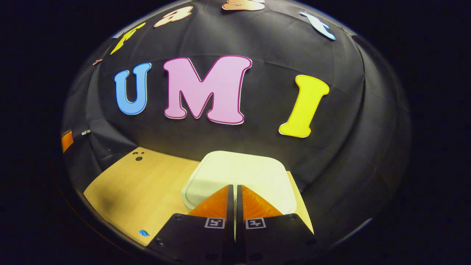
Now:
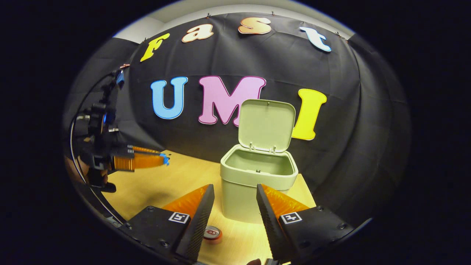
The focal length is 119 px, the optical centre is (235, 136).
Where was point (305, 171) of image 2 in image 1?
[295, 168]
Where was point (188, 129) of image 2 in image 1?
[156, 125]
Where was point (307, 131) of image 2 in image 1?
[302, 127]
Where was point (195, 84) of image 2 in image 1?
[159, 70]
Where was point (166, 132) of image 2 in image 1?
[135, 129]
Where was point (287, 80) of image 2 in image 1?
[281, 62]
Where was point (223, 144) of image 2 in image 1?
[199, 141]
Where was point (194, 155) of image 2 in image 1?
[168, 153]
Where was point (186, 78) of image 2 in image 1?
[149, 65]
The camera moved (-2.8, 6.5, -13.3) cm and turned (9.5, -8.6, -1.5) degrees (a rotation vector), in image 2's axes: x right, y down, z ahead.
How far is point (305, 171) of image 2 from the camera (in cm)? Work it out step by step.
Same point in image 1: (295, 168)
Lens distortion: too large to triangulate
Estimated depth ~ 62.6 cm
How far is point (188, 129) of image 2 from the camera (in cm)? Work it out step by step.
Same point in image 1: (156, 125)
Lens distortion: too large to triangulate
Estimated depth ~ 68.8 cm
